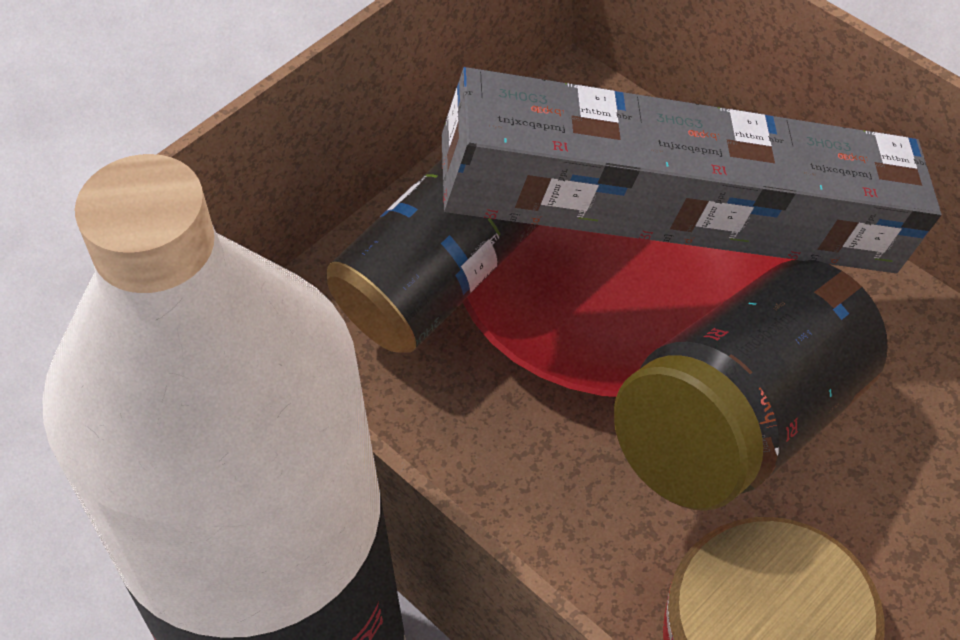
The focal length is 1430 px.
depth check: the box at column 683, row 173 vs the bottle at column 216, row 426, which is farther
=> the box
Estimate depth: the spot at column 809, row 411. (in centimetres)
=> 55.1 centimetres
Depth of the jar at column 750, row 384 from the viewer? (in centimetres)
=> 53.2 centimetres
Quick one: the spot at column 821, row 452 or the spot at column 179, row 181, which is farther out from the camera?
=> the spot at column 821, row 452
